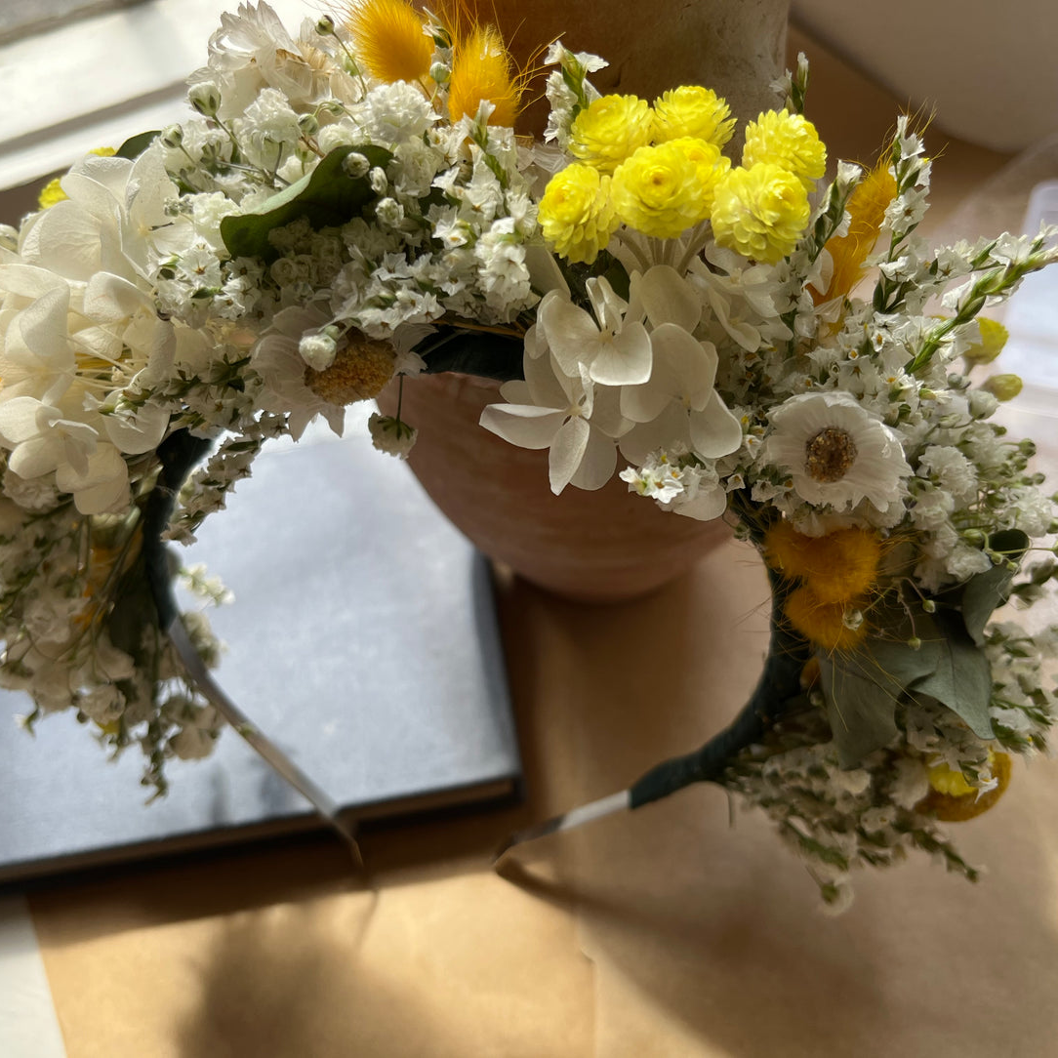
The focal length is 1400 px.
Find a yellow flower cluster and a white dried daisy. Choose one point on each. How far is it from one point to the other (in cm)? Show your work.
Yellow flower cluster: pixel (638, 170), depth ≈ 27.8 cm
White dried daisy: pixel (835, 452), depth ≈ 29.5 cm
Offset in the image plane ≈ 7.0 cm
Depth offset = 29.5 - 27.8 = 1.7 cm
Total distance = sqrt(offset in the image plane^2 + depth offset^2) = sqrt(7.0^2 + 1.7^2) = 7.2 cm
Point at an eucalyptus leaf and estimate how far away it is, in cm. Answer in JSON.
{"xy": [305, 203], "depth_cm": 29.6}
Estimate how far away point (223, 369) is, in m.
0.314
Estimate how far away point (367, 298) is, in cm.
29.3
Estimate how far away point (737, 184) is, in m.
0.281
